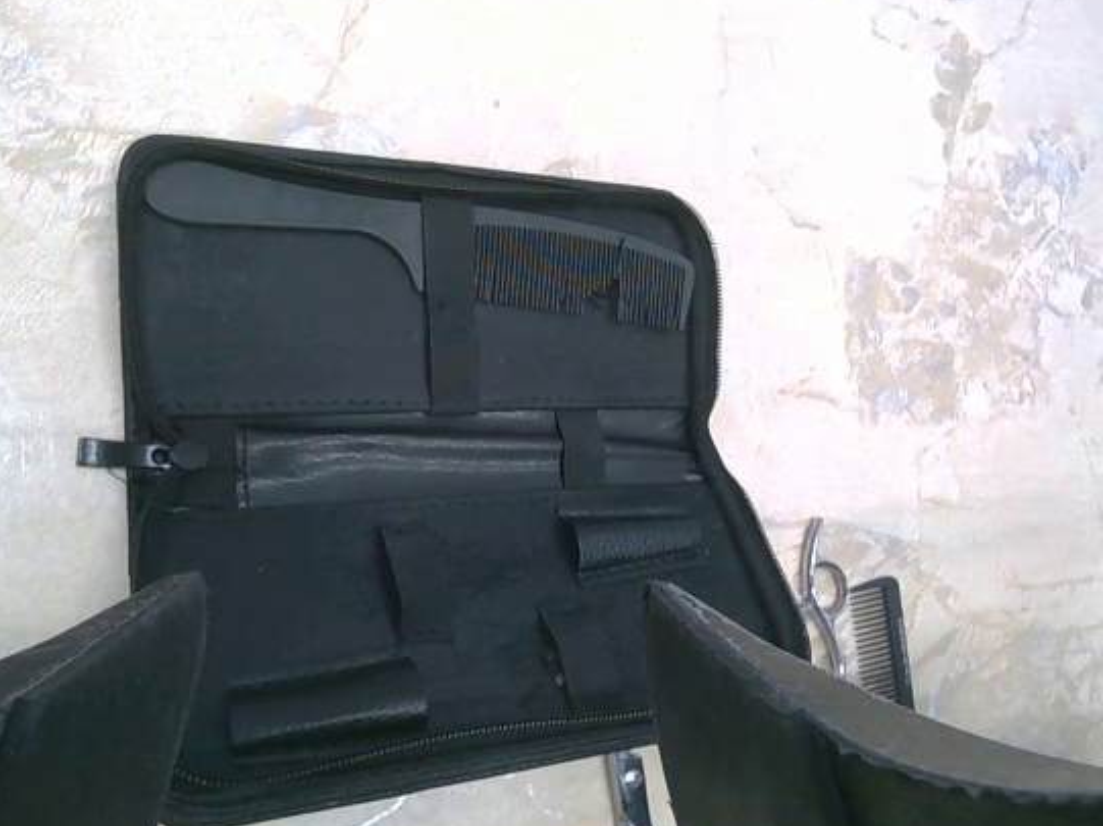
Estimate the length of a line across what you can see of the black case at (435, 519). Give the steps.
Real size: about 20.3 cm
Edge pixels: (350, 157), (496, 774)
Size in pixels = sqrt((496 - 350)^2 + (774 - 157)^2) = 634 px
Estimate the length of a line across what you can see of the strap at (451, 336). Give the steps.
Real size: about 7.6 cm
Edge pixels: (447, 198), (454, 412)
Size in pixels = sqrt((454 - 447)^2 + (412 - 198)^2) = 214 px
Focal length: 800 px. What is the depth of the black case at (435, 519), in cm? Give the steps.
Distance = focal length * real size / size in pixels = 800 * 20.3 / 634 = 25.6 cm
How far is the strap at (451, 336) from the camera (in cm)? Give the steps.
Distance = focal length * real size / size in pixels = 800 * 7.6 / 214 = 28.4 cm
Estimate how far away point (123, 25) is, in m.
0.26
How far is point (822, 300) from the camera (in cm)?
36.2
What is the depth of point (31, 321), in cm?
24.1
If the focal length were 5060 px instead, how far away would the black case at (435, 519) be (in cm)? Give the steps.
Distance = focal length * real size / size in pixels = 5060 * 20.3 / 634 = 162.0 cm
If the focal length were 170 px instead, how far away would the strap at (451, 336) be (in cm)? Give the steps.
Distance = focal length * real size / size in pixels = 170 * 7.6 / 214 = 6.0 cm
